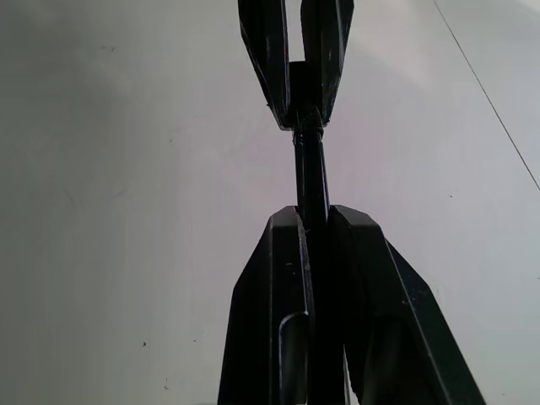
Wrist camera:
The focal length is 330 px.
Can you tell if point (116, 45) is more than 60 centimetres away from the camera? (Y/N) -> N.
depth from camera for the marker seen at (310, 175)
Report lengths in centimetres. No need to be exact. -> 10 centimetres.
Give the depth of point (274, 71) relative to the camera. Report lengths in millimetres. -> 100 millimetres.
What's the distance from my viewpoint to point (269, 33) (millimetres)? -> 97 millimetres.
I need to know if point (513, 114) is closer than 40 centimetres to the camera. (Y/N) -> Y.
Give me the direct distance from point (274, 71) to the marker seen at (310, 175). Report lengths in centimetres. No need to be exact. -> 3 centimetres.
